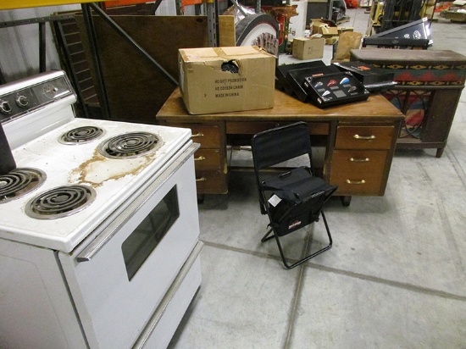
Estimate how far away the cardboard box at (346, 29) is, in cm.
662.5
